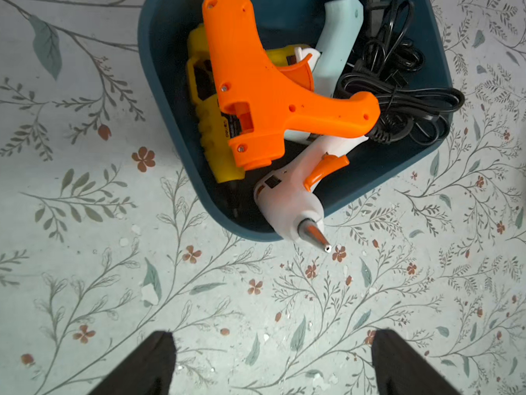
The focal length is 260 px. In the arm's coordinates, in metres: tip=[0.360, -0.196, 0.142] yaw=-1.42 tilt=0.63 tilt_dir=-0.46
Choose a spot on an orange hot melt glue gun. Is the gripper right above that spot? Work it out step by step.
Orange hot melt glue gun: pixel (260, 87)
Spot straight below the gripper: (219, 266)
Offset right in the picture ≈ 0.009 m
Offset up in the picture ≈ 0.110 m
Picture right, in the arm's axes = (cos(yaw), sin(yaw)) = (cos(-1.42), sin(-1.42)) = (0.150, -0.989)
Picture up, in the arm's axes = (-sin(yaw), cos(yaw)) = (0.989, 0.150)
Move = offset right · picture right + offset up · picture up = 0.009 · (0.150, -0.989) + 0.110 · (0.989, 0.150) = (0.110, 0.008) m
New position = tip + move = (0.360, -0.196) + (0.110, 0.008) = (0.470, -0.188) m
Distance to move = √(0.110² + 0.008²) = 0.110 m
Lined up (within 0.02 m)? 0.110 ≥ 0.02, so no
